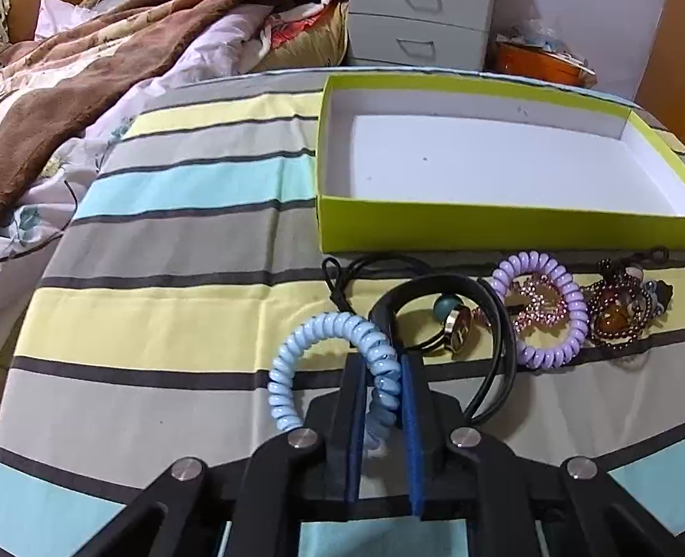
[INFO] depth reading for the surface at column 555, row 23: 0.972 m
[INFO] less depth (the surface at column 273, row 38 vs the surface at column 248, row 326): the surface at column 248, row 326
[INFO] sensor-to-surface at column 270, row 199 distance: 0.213 m
[INFO] estimated depth of the surface at column 199, row 131: 0.270 m
[INFO] the surface at column 139, row 219 camera depth: 0.208 m
[INFO] distance from the surface at column 676, row 467 to the surface at column 199, row 131: 0.371 m
[INFO] the surface at column 676, row 467 distance from lens: 0.105 m
